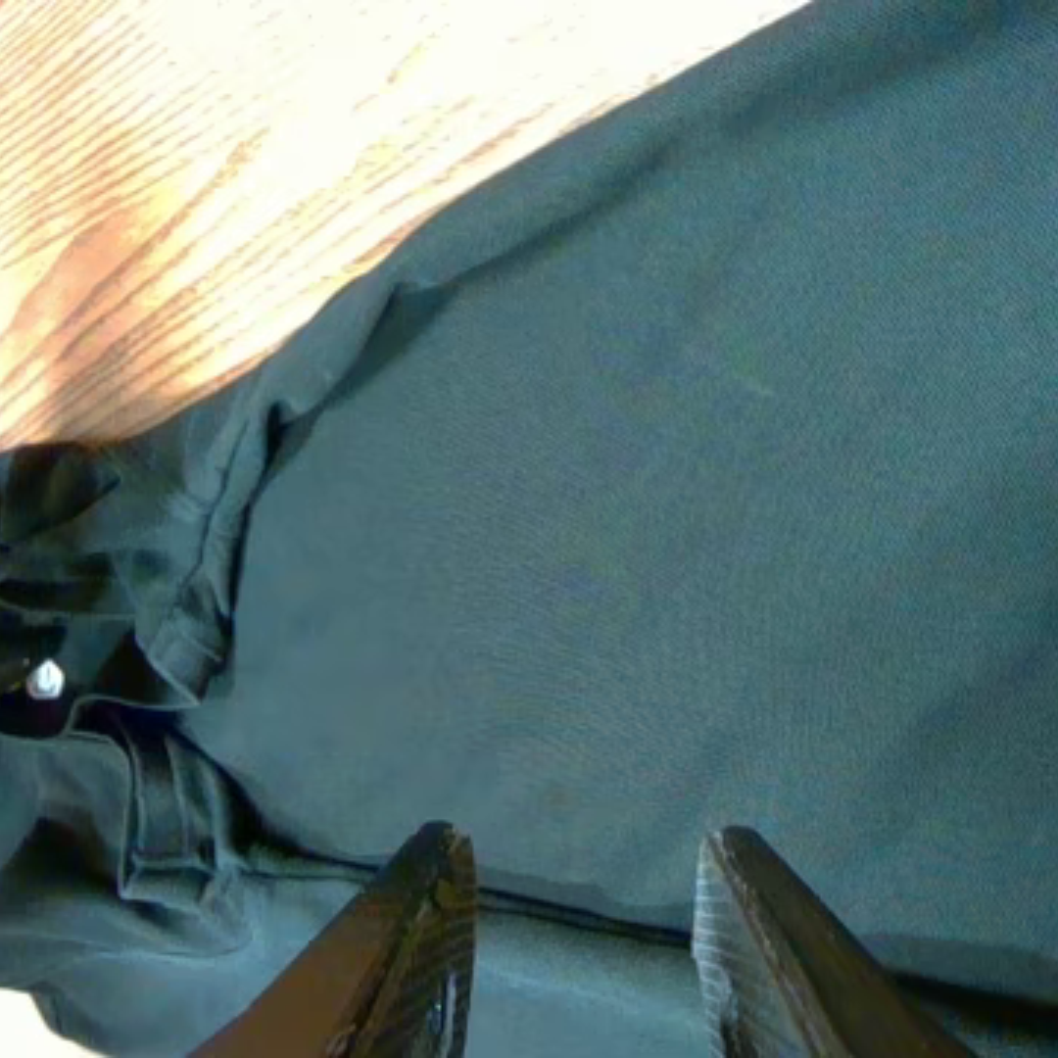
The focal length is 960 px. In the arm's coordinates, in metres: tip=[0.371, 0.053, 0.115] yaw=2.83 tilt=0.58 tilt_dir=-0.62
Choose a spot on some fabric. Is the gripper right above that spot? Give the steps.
Fabric: at (874, 489)
Where the gripper would land: (906, 567)
Offset right in the image ≈ -0.008 m
Offset up in the image ≈ 0.015 m
Image right, in the arm's axes = (cos(yaw), sin(yaw)) = (cos(2.83), sin(2.83)) = (-0.952, 0.307)
Image up, in the arm's axes = (-sin(yaw), cos(yaw)) = (-0.307, -0.952)
Move = offset right × image right + offset up × image up = -0.008 × (-0.952, 0.307) + 0.015 × (-0.307, -0.952) = (0.003, -0.017) m
Target = tip + move = (0.371, 0.053) + (0.003, -0.017) = (0.374, 0.036) m
Length of the move = √(0.003² + (-0.017)²) = 0.017 m
Lined up (within 0.02 m)? 0.017 < 0.02, so yes
